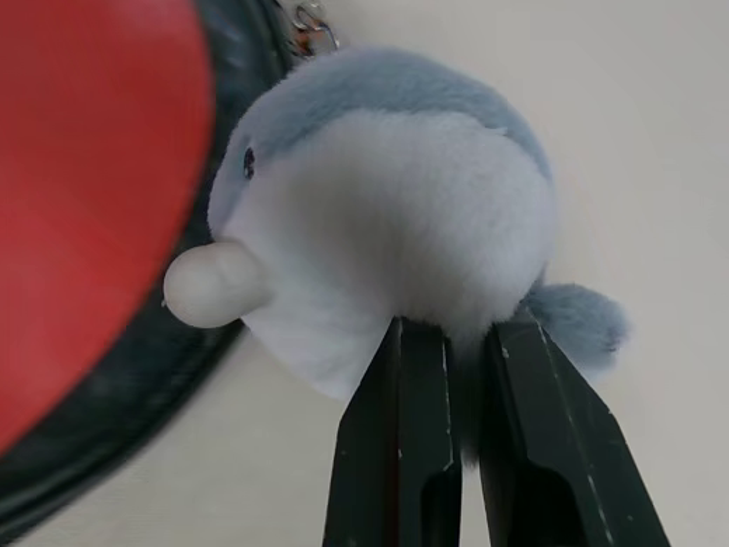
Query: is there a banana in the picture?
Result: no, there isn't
Query: Distance between the surface at <324, 160> and the small plush toy at <389, 244> please
[cm] Tell me briefly.
Result: About 1.8 cm, straight-line.
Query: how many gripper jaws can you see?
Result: two
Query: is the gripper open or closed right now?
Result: it's slightly open, with a small gap between the tips.
Query: Can you tell how far the surface at <324, 160> is from the camera in cm? Tell me briefly.
Result: Looks like 9.1 cm.
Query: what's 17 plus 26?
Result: 43
Query: Estimate depth: the surface at <527, 456>. [cm] Tell me briefly.
Result: That's 6.1 cm.
